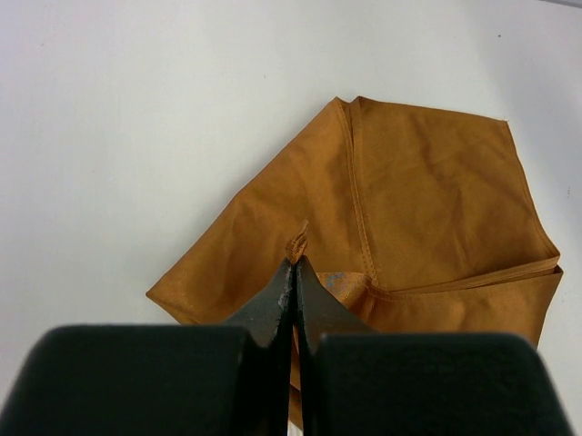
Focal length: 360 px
Operator: distance from camera to the point at (418, 136) in millimeters? Return JSON.
Robot: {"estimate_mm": 317}
Operator: Compute the depth of the point at (398, 54) in camera coordinates. (in millimeters) Return JSON.
Robot: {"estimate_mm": 353}
Operator: Can you tell how far the point at (142, 48) is from the camera in millimeters? Return JSON.
Robot: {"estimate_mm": 273}
Operator: Find the depth of the point at (186, 298). (in millimeters) Return JSON.
Robot: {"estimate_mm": 206}
Operator: Figure out whether the point at (397, 34) or the point at (205, 400) is nearer the camera. Return JSON.
Robot: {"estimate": "point at (205, 400)"}
Operator: Between the point at (142, 48) and the point at (181, 157), what's the distance in millimeters? Return JSON.
Robot: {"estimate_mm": 100}
